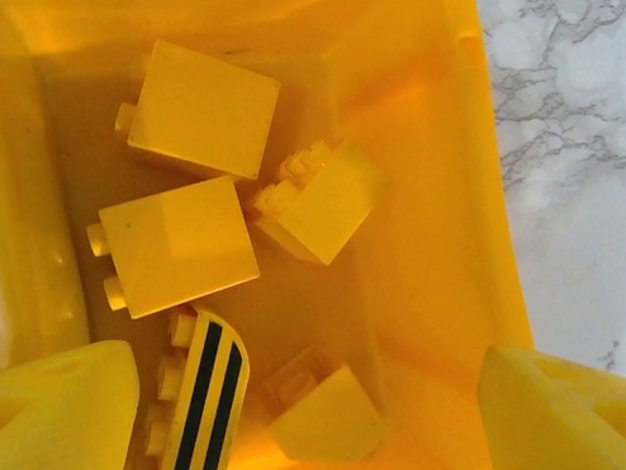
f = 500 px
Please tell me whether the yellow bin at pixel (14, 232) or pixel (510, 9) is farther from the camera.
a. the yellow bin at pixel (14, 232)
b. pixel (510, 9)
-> b
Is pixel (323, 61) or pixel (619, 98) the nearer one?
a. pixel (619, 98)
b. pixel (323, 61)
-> b
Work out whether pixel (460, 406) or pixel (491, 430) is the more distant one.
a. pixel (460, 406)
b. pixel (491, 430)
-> a
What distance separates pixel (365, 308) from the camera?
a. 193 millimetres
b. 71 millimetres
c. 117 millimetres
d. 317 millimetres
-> a
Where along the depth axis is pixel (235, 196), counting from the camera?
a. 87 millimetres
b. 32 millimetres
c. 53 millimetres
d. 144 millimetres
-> d
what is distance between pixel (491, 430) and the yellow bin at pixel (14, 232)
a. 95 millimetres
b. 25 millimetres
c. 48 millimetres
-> a
